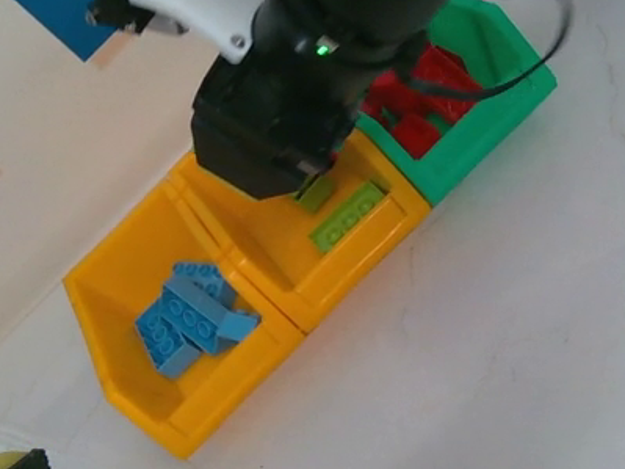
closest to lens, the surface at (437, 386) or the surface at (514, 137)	The surface at (437, 386)
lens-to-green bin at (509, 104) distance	0.407 metres
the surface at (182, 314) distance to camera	0.476 metres
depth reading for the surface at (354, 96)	0.265 metres
